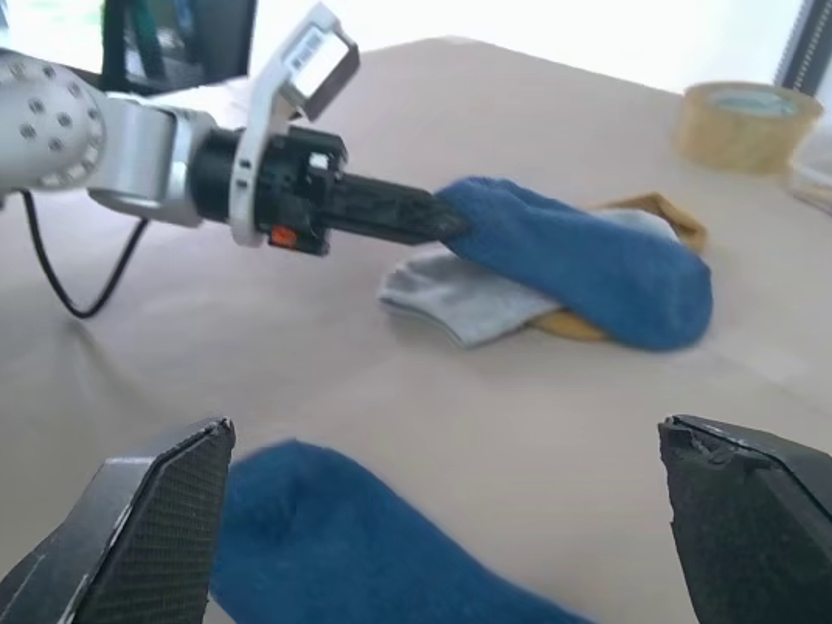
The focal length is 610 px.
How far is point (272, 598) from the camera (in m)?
0.22
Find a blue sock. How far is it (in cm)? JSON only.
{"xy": [635, 283], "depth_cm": 34.6}
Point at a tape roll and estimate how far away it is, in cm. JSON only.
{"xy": [742, 128], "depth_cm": 50.2}
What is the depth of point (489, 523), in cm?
25.2
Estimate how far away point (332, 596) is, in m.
0.22
